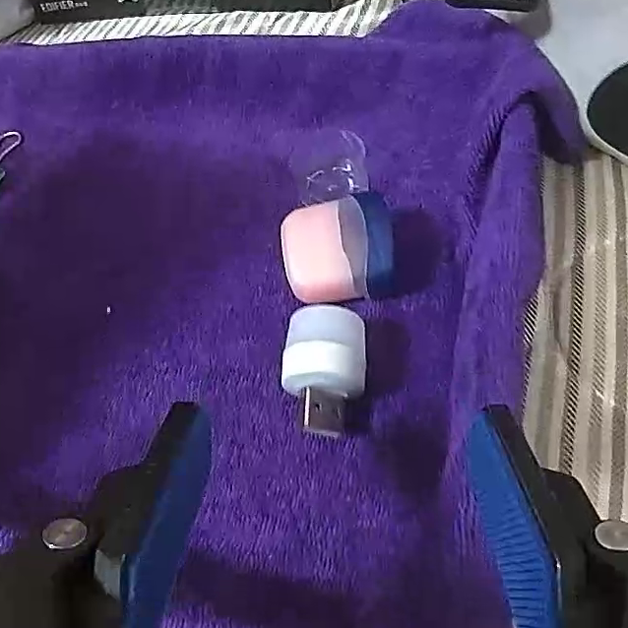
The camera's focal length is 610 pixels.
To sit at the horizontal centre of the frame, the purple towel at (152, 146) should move right.
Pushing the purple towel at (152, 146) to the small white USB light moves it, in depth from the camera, closer
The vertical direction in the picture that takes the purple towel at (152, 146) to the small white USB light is down.
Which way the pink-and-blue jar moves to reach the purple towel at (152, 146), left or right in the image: left.
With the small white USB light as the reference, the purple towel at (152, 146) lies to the left in the picture.
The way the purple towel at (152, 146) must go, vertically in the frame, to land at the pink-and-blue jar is down.
